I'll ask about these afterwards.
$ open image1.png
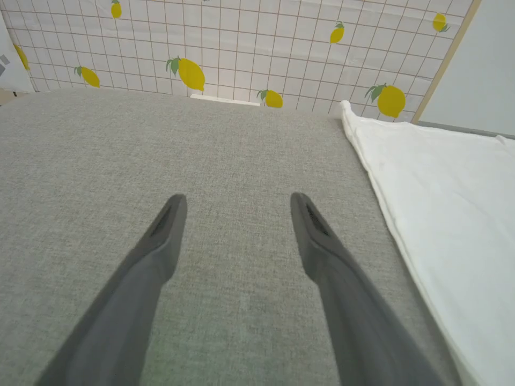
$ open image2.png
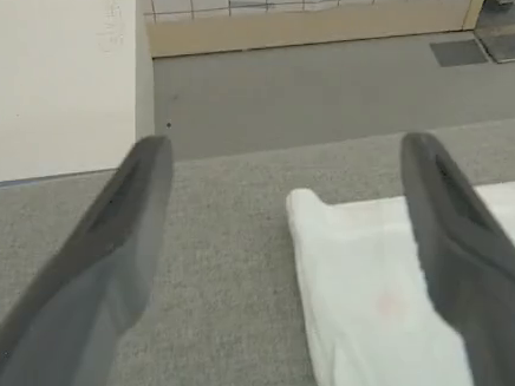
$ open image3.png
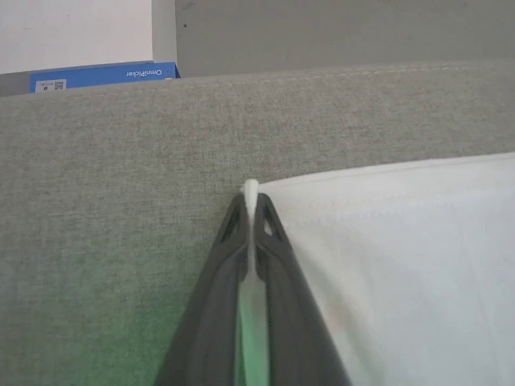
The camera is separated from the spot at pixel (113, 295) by 3.6 inches.
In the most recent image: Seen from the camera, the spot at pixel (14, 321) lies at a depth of 3.4 inches.
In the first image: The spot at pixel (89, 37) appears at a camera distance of 28.1 inches.
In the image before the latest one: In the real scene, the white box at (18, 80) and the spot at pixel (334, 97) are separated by 15.6 inches, point to point.
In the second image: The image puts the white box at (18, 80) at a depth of 23.3 inches.
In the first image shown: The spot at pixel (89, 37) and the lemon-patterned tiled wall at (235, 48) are 17.4 inches apart.
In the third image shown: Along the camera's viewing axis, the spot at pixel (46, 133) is 4.0 inches out.
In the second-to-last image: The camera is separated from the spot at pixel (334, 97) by 30.5 inches.
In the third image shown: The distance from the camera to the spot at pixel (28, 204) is 3.8 inches.
